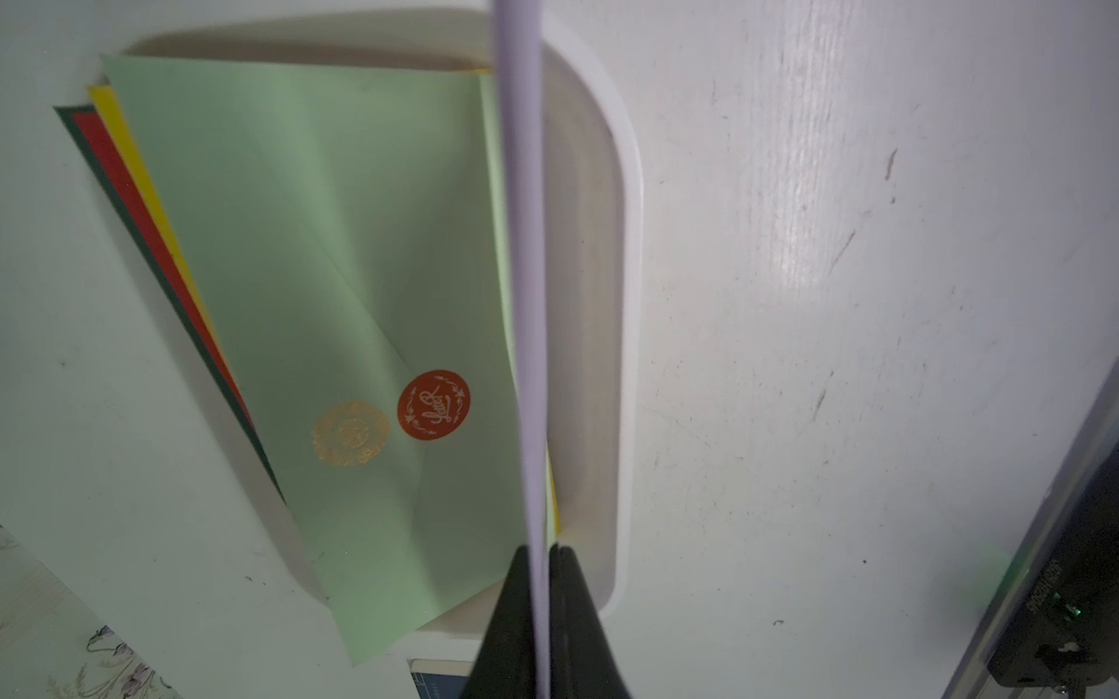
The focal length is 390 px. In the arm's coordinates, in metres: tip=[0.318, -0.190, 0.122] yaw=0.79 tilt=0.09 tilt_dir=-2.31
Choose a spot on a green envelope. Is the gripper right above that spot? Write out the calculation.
Green envelope: pixel (315, 273)
Where the gripper would land: (573, 342)
Gap right in the picture ≈ -0.074 m
Gap up in the picture ≈ 0.053 m
Picture right, in the arm's axes = (cos(yaw), sin(yaw)) = (cos(0.79), sin(0.79)) = (0.704, 0.710)
Picture up, in the arm's axes = (-sin(yaw), cos(yaw)) = (-0.710, 0.704)
Move = gap right · picture right + gap up · picture up = -0.074 · (0.704, 0.710) + 0.053 · (-0.710, 0.704) = (-0.090, -0.015) m
New position = tip + move = (0.318, -0.190) + (-0.090, -0.015) = (0.228, -0.205) m
Distance to move = √((-0.090)² + (-0.015)²) = 0.091 m
Lined up (within 0.02 m)? 0.091 ≥ 0.02, so no
